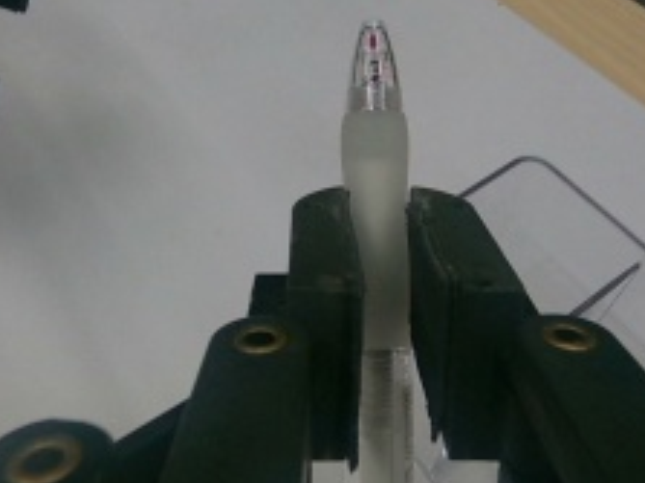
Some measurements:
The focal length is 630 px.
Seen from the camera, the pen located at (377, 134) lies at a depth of 9.9 centimeters.
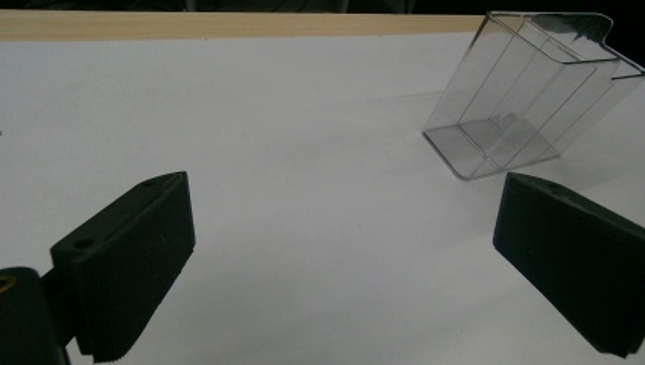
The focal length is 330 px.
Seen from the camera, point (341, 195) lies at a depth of 22.2 centimeters.
